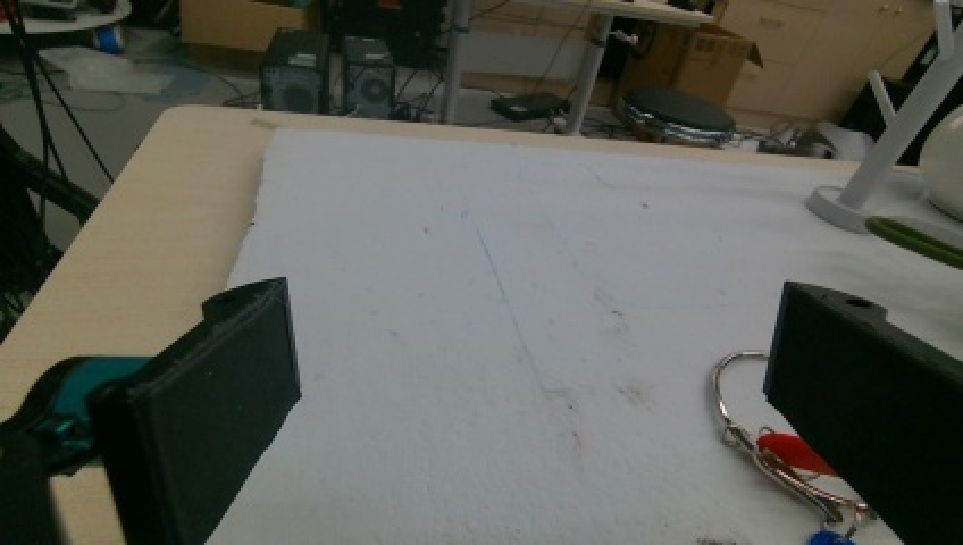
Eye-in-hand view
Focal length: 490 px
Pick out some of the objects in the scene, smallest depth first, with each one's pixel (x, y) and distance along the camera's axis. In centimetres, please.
- metal keychain: [773, 466], 19.5 cm
- black stool: [668, 114], 126.7 cm
- black speaker: [296, 62], 136.6 cm
- black speaker: [369, 66], 151.1 cm
- cardboard box: [705, 62], 209.8 cm
- wooden cabinet: [818, 55], 263.2 cm

